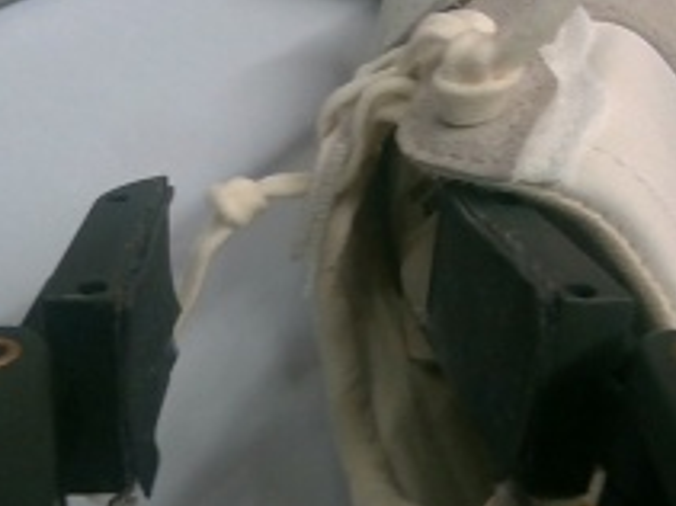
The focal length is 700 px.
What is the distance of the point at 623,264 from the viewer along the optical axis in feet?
0.299

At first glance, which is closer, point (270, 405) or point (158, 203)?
point (158, 203)

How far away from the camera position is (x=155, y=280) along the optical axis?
8.6cm

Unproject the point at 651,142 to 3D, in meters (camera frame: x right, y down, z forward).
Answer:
(0.041, -0.015, 0.099)

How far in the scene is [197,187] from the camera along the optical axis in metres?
0.165

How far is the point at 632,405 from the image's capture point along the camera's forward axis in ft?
0.242

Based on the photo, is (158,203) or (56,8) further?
(56,8)

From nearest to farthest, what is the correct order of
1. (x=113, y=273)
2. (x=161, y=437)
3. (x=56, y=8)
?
1. (x=113, y=273)
2. (x=161, y=437)
3. (x=56, y=8)

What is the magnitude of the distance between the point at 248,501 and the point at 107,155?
8.6 centimetres

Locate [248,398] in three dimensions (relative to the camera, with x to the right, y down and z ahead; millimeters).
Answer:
(-19, 29, 141)

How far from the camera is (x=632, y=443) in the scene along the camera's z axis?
0.074 meters

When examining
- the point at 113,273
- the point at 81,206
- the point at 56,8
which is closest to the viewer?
the point at 113,273

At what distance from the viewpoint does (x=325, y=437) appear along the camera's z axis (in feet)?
0.469

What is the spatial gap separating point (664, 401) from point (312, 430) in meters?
0.085

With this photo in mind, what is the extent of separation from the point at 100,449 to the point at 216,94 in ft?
0.418

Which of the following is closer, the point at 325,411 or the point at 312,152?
the point at 325,411

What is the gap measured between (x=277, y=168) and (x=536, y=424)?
0.369 ft

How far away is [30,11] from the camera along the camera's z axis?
17.9cm

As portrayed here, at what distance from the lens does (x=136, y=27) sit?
18.9cm

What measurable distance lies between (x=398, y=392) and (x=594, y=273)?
0.138 feet

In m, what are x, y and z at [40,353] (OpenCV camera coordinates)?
(-0.030, 0.010, 0.067)

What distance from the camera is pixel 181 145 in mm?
171
